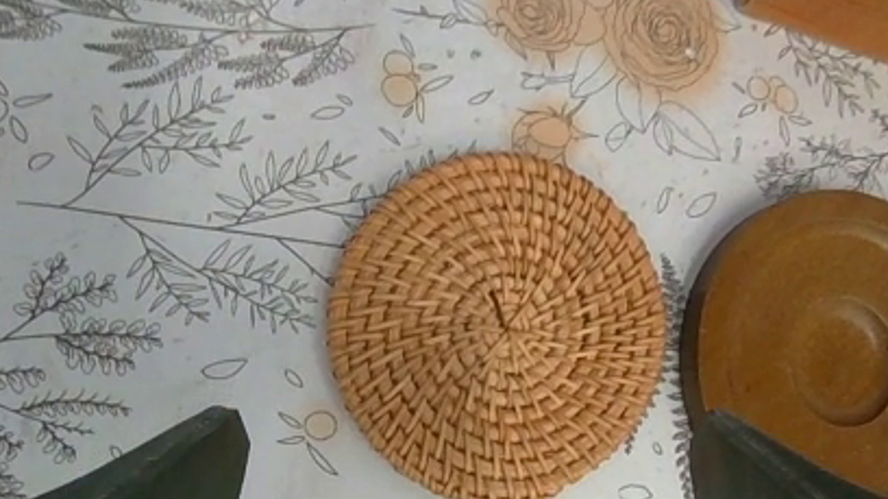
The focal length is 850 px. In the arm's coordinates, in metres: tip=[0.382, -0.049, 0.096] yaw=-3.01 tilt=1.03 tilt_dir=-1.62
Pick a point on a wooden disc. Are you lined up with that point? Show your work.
Wooden disc: at (832, 321)
Going straight down, the gripper lands at: (382, 429)
Gap right in the picture: about 0.143 m
Gap up in the picture: about 0.035 m
Picture right, in the arm's axes = (cos(yaw), sin(yaw)) = (cos(-3.01), sin(-3.01)) = (-0.991, -0.131)
Picture up, in the arm's axes = (-sin(yaw), cos(yaw)) = (0.131, -0.991)
Move = gap right * picture right + gap up * picture up = 0.143 * (-0.991, -0.131) + 0.035 * (0.131, -0.991) = (-0.137, -0.053) m
Target = tip + move = (0.382, -0.049) + (-0.137, -0.053) = (0.245, -0.102) m
Length of the move = sqrt((-0.137)^2 + (-0.053)^2) = 0.147 m
Lined up (within 0.02 m)? 0.147 >= 0.02, so no
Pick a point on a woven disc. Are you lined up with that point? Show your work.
Woven disc: at (497, 310)
Going straight down, the gripper lands at: (382, 429)
Gap right in the picture: about 0.031 m
Gap up in the picture: about 0.032 m
Picture right, in the arm's axes = (cos(yaw), sin(yaw)) = (cos(-3.01), sin(-3.01)) = (-0.991, -0.131)
Picture up, in the arm's axes = (-sin(yaw), cos(yaw)) = (0.131, -0.991)
Move = gap right * picture right + gap up * picture up = 0.031 * (-0.991, -0.131) + 0.032 * (0.131, -0.991) = (-0.027, -0.036) m
Target = tip + move = (0.382, -0.049) + (-0.027, -0.036) = (0.355, -0.085) m
Length of the move = sqrt((-0.027)^2 + (-0.036)^2) = 0.045 m
Lined up (within 0.02 m)? 0.045 >= 0.02, so no
